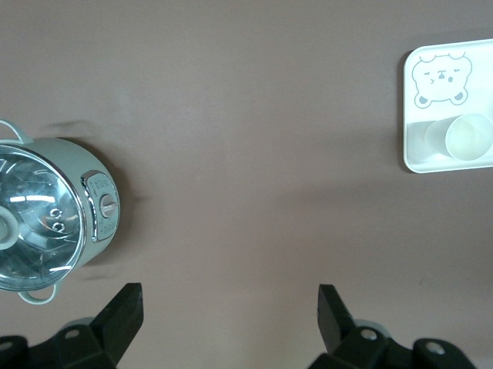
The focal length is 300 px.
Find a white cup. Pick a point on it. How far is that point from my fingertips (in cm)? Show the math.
Where the fingertips would meet: at (230, 300), depth ~ 16.4 cm
White cup: at (463, 137), depth ~ 46.2 cm
Ahead = object depth - fingertip depth = 46.2 - 16.4 = 29.8 cm
Right of the fingertips ~ 34.5 cm
Down from the fingertips ~ -14.0 cm
Total distance = sqrt(ahead**2 + right**2 + down**2) = sqrt(29.8**2 + 34.5**2 + (-14.0)**2) = 47.7 cm
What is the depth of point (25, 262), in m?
0.503
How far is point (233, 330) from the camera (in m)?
0.639
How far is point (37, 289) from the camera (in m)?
0.486
